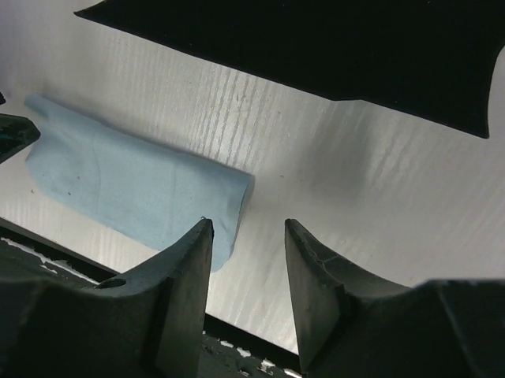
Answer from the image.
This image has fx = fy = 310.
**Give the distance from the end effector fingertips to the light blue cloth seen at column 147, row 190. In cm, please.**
7.0 cm, roughly.

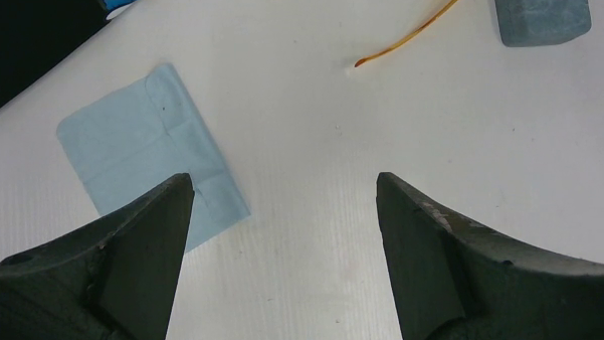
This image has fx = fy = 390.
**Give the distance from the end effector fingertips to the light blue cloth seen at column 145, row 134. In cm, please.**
19.6 cm, roughly.

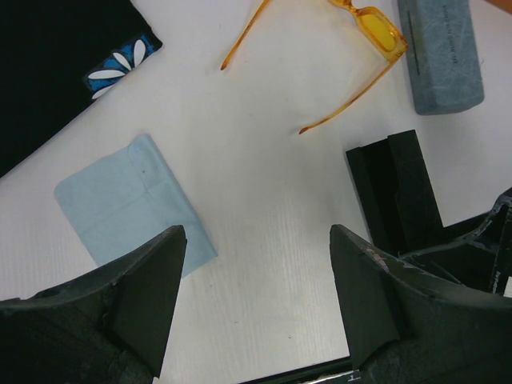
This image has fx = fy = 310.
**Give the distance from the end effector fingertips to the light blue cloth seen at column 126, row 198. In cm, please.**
19.6 cm, roughly.

